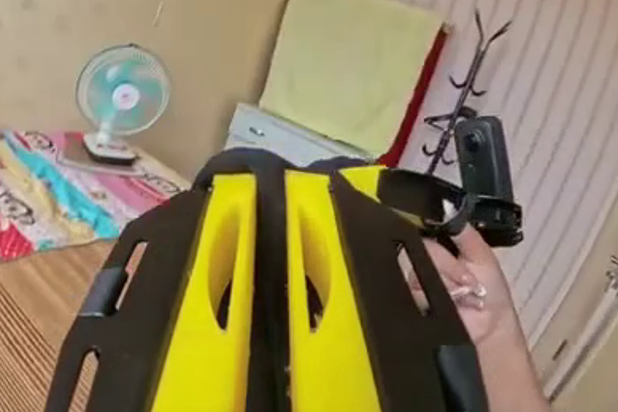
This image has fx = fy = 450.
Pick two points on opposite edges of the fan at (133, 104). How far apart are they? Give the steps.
Actual span: about 46.8 cm
Edges: (78, 104), (166, 104)
Span in the image = 166 - 78 = 88 px
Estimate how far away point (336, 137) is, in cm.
342.7
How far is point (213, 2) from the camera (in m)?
2.89
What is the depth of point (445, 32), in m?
3.17
